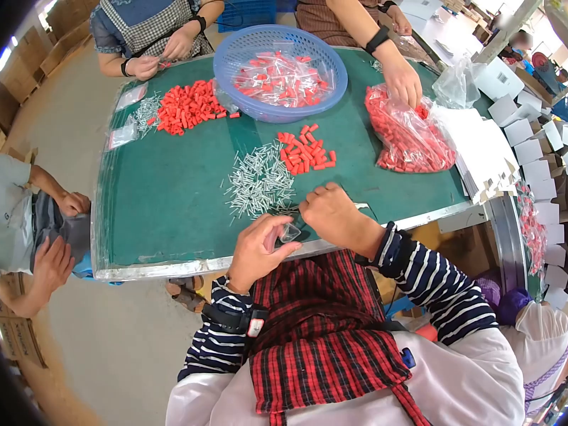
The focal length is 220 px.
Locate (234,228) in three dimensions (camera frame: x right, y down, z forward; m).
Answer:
(-0.091, 0.028, 0.390)

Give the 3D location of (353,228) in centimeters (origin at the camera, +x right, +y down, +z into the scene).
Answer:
(9.3, 2.1, 28.4)

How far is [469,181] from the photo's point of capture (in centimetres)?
40.6

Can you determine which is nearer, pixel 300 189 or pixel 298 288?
pixel 300 189

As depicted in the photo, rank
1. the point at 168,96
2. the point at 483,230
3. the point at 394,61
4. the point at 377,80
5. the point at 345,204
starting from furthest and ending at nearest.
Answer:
the point at 483,230 > the point at 377,80 > the point at 168,96 > the point at 394,61 > the point at 345,204

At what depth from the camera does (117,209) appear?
0.379 m

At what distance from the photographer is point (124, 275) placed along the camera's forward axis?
343 millimetres

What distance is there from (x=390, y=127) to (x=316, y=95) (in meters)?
0.184

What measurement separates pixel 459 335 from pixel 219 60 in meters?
0.597

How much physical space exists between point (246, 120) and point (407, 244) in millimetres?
399

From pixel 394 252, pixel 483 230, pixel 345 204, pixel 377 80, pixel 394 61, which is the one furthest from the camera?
pixel 483 230

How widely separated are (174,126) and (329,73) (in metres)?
0.367

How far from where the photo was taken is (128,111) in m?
0.439

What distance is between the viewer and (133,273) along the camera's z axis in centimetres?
34.9

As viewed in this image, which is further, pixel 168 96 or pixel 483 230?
pixel 483 230

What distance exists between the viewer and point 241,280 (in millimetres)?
322

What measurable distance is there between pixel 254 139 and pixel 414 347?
460 millimetres

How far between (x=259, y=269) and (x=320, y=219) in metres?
0.119

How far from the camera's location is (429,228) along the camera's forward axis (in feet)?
4.157

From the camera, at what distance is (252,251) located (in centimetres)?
31.7

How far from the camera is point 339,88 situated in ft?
1.275

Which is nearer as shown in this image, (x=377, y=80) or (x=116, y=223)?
(x=116, y=223)

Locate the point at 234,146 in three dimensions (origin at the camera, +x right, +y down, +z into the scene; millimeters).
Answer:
(-103, -137, 429)
